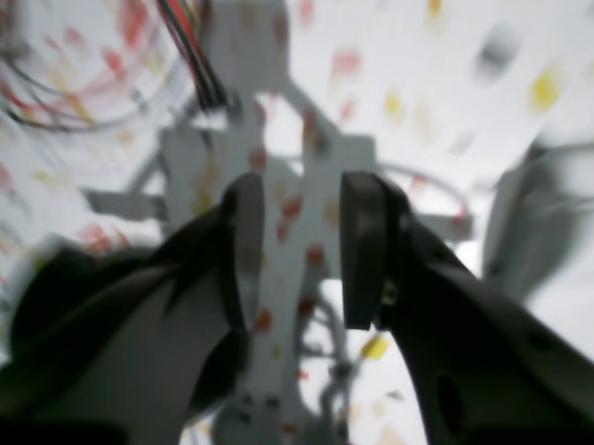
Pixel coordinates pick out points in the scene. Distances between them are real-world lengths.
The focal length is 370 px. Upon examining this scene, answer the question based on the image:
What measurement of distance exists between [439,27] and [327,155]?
0.240ft

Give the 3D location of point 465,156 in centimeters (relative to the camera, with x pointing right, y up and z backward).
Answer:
(7.6, 3.0, -16.2)

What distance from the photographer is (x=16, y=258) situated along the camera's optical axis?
229 mm

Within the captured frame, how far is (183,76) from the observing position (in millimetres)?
186

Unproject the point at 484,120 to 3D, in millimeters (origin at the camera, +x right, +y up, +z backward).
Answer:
(83, 45, -158)

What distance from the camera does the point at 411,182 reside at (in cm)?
16.9

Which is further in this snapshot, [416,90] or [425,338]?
[416,90]

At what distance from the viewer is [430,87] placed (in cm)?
16.1

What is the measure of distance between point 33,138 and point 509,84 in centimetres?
24.8

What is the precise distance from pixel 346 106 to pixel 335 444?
0.177 m

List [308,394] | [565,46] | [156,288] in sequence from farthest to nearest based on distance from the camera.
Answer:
1. [308,394]
2. [565,46]
3. [156,288]

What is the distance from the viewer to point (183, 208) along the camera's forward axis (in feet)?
0.647

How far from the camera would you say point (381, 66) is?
164mm

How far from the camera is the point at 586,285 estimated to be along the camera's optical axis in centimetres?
15.8

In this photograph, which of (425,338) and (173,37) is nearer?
(425,338)

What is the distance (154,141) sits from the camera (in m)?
0.196

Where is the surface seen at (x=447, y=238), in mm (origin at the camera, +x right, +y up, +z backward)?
(71, -7, -169)

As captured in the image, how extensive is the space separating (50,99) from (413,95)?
194mm

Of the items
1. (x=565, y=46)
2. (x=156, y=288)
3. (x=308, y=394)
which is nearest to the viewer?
(x=156, y=288)

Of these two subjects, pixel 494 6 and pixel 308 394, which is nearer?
pixel 494 6

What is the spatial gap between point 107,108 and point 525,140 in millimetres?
207

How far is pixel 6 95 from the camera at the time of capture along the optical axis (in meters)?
0.214

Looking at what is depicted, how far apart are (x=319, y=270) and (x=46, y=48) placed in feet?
0.621
